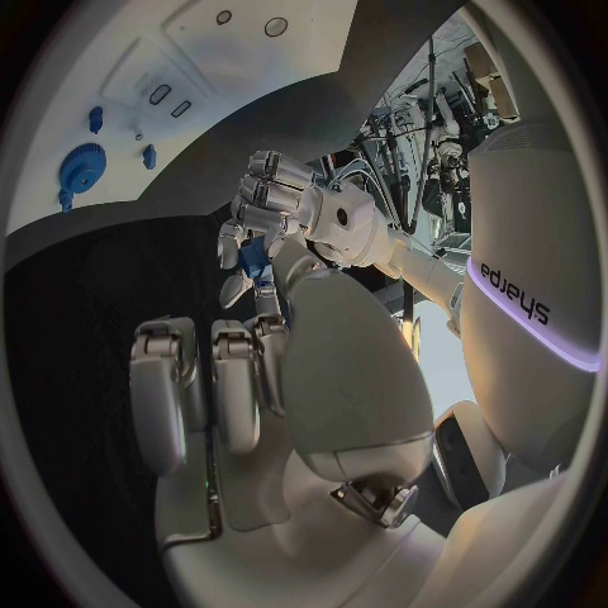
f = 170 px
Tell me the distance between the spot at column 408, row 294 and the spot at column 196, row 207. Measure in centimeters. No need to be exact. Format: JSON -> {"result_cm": 86}
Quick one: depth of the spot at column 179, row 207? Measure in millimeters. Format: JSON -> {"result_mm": 391}
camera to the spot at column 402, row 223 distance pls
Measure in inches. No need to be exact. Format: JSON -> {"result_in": 23}
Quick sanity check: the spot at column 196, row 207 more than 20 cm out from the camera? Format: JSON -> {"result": true}
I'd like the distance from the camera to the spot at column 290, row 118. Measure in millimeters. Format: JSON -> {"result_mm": 253}
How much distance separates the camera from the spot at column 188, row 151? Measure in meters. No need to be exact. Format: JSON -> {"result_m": 0.20}
